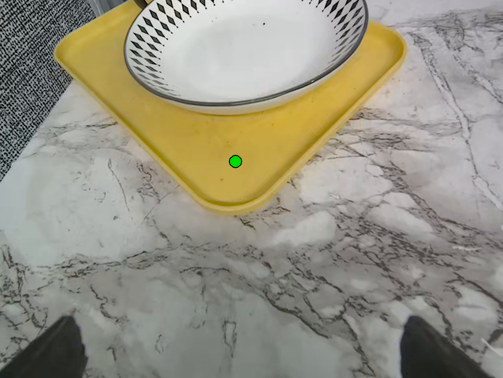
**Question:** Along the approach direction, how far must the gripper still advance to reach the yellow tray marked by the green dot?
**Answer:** 5.4 inches.

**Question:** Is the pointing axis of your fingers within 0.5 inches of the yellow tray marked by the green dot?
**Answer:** Nope.

